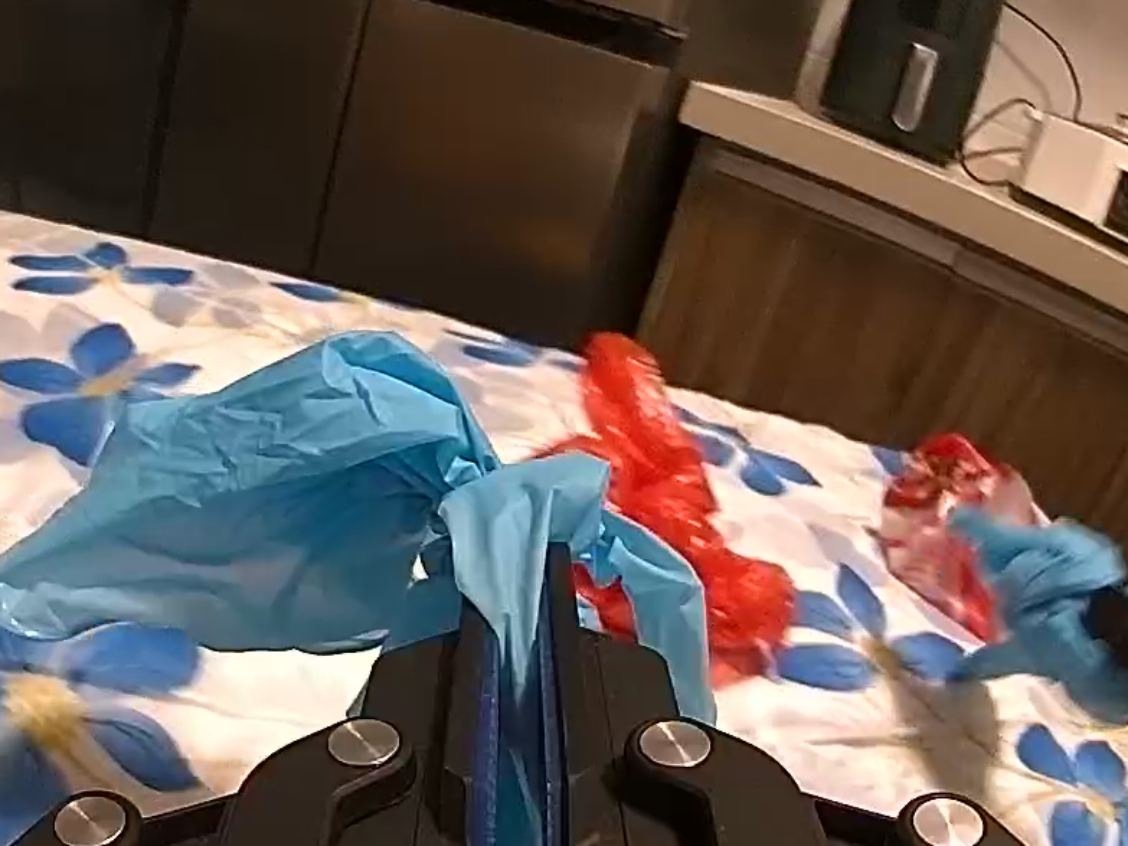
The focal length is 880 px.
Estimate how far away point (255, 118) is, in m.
1.084
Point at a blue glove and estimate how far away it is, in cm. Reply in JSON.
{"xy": [1046, 575], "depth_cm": 22.8}
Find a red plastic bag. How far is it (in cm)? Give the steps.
Pixel: (638, 433)
Edges: (583, 368), (765, 660)
Span in pixels = √((765 - 583)² + (660 - 368)²) = 344 px
Actual span ≈ 12.1 cm
Depth = focal length · actual span / span in pixels = 880 · 12.1 / 344 = 31.0 cm
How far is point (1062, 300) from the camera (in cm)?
79.1
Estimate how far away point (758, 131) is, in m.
0.898
